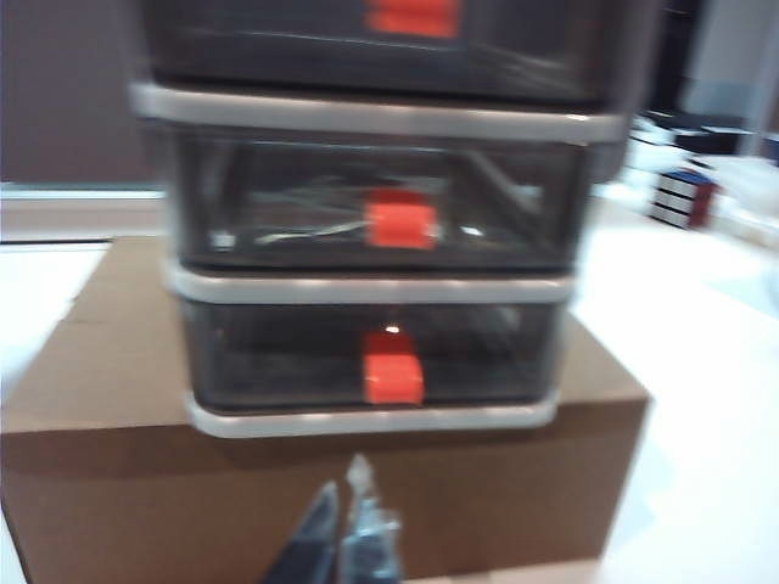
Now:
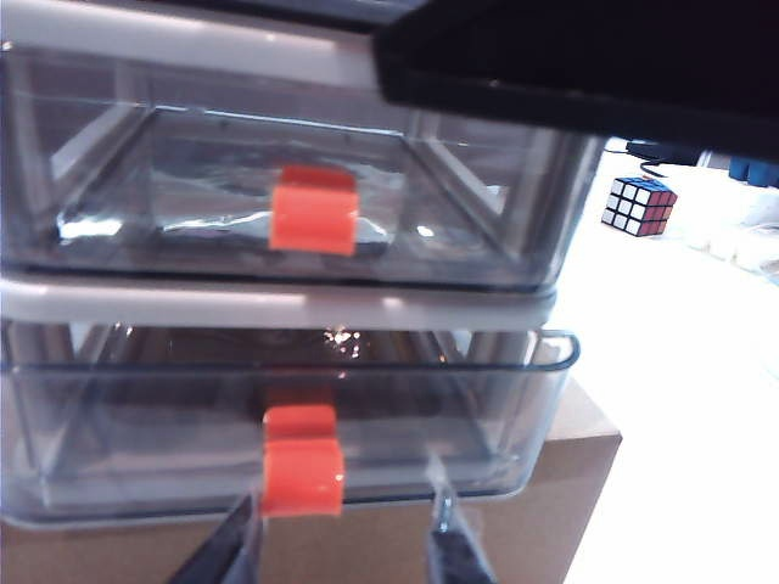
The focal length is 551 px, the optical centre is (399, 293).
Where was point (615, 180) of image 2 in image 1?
[662, 176]
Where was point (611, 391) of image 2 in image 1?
[657, 374]
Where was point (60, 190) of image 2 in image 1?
[219, 219]
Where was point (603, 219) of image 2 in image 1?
[651, 214]
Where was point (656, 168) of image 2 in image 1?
[701, 160]
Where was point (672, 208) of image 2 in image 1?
[715, 199]
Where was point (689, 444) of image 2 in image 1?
[732, 419]
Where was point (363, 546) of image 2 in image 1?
[439, 492]
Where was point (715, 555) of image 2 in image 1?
[754, 513]
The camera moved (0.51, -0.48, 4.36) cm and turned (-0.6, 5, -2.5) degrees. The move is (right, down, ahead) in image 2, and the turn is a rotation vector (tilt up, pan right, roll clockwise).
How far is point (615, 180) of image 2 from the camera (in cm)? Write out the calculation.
Match in image 1: (662, 176)
Lens distortion: small
Without the rotation = (662, 176) rotated by (0.6, -5, 2.5) degrees = (610, 185)
Shift in x = 610 - 615 = -5 px, too small to triangulate
Estimated depth ≈ 72.3 cm
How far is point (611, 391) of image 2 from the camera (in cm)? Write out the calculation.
Match in image 1: (657, 374)
Lens distortion: small
Without the rotation = (657, 374) rotated by (0.6, -5, 2.5) degrees = (597, 375)
Shift in y = 375 - 391 = -16 px
Pixels from centre = 375 - 293 = 82 px
Depth = (focal length * move down - pixels from centre * move ahead) / shift = (551 * (-0.48) - 82 * 4.36) / (-16) = (-264.48 - 357.52) / (-16) = -622 / (-16) = 38.9 cm
